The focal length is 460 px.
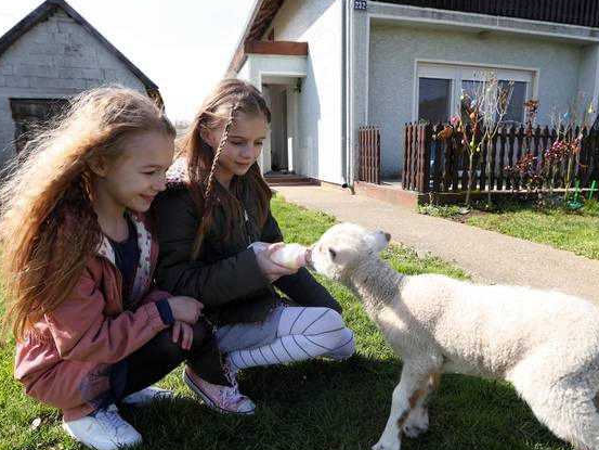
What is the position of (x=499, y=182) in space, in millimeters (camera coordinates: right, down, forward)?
(3887, -808, 8653)

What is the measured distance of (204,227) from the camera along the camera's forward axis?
2.41 meters

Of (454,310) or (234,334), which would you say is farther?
(234,334)

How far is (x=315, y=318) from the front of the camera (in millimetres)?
2554

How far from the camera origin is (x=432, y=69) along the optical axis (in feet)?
40.3

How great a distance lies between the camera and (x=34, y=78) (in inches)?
486

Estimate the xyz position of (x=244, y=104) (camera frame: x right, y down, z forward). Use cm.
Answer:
(-28, -61, 242)

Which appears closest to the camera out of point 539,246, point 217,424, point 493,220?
point 217,424

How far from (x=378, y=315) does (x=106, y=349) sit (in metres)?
1.26

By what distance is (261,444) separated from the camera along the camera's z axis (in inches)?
85.1

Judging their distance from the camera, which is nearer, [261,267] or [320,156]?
[261,267]

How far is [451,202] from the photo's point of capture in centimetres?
842

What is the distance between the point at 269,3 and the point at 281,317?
16.1 m

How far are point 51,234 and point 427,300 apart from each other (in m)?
1.66

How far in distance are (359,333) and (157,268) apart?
1.52m

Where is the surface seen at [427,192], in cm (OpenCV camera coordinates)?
(238, -59, 836)

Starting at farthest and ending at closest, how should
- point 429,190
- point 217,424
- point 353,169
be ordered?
1. point 353,169
2. point 429,190
3. point 217,424

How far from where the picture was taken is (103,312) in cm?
218

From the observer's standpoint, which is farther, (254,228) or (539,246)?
(539,246)

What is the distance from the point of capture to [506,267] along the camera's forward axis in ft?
14.9

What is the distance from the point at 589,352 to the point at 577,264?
11.9 ft

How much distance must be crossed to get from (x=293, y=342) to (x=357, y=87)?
9183 mm

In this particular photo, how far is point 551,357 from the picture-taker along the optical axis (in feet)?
5.20
